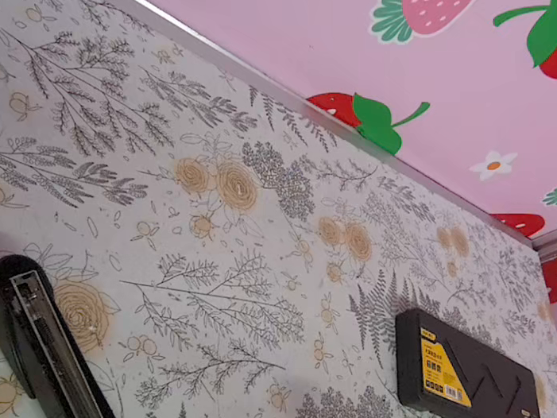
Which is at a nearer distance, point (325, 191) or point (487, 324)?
point (325, 191)

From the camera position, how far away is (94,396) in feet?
0.929

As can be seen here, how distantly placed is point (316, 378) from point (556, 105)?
1.437 feet

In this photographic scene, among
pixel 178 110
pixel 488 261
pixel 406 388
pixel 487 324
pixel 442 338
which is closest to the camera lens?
pixel 178 110

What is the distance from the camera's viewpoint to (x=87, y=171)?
0.368 m

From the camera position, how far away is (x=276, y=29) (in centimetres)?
52.3

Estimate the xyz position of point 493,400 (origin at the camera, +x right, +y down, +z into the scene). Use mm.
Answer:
(234, 195, 537)

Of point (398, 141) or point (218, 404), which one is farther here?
point (398, 141)

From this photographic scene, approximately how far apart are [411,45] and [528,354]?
1.407ft

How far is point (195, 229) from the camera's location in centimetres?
40.6

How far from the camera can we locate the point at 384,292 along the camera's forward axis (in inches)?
20.75

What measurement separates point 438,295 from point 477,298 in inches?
3.57

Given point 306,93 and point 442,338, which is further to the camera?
point 306,93

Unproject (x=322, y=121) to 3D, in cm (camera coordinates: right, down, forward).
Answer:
(5.0, -8.3, 57.9)

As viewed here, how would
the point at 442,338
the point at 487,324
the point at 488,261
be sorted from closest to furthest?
the point at 442,338 → the point at 487,324 → the point at 488,261

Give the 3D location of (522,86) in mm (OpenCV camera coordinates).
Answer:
(279, -127, 593)

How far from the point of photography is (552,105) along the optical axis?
62.1 centimetres

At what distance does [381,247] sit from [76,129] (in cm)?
31.1

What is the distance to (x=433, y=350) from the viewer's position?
1.639 feet

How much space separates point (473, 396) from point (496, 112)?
0.315 m

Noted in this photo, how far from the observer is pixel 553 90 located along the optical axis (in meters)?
0.601

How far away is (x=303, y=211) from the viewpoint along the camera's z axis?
19.48 inches

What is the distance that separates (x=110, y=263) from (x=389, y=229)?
0.324 metres
